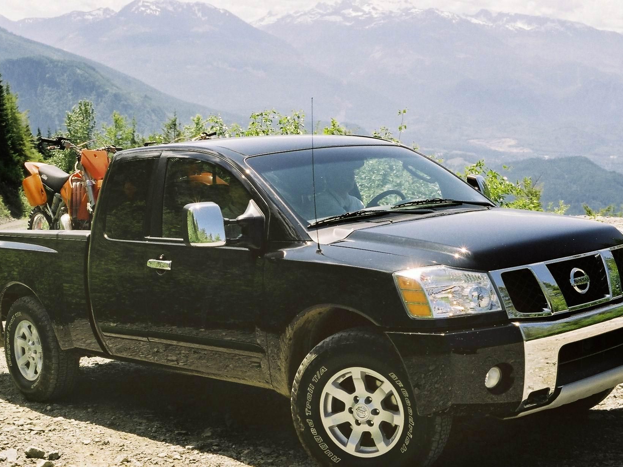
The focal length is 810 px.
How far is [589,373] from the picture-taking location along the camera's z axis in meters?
4.04

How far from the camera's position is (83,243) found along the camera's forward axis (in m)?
5.64

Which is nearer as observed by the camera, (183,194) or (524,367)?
(524,367)

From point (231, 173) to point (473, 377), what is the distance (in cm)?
196

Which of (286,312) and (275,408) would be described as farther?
(275,408)

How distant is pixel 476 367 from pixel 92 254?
2.96 m

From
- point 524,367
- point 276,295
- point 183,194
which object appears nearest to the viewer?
point 524,367

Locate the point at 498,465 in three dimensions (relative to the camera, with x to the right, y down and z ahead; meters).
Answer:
(1.00, 1.24, 4.30)

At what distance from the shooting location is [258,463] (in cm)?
464

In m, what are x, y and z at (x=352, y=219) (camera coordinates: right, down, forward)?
(0.23, -0.08, 4.61)

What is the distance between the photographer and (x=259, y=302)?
447 centimetres

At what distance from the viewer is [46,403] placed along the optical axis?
628 centimetres

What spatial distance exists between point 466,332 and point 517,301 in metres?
0.31

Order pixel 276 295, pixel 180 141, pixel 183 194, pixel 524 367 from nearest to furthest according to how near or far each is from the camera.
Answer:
1. pixel 524 367
2. pixel 276 295
3. pixel 183 194
4. pixel 180 141

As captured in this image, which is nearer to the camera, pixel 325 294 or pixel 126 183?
pixel 325 294

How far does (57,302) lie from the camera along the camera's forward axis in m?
5.89

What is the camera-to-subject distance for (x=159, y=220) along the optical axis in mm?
5181

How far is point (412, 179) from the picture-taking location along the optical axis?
5.34m

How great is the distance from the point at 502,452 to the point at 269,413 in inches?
70.8

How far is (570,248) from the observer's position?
4096 mm

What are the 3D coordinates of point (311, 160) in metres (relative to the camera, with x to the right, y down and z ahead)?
(0.00, -0.45, 5.04)

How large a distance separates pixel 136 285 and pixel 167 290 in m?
0.31

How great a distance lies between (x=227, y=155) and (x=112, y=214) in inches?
41.6
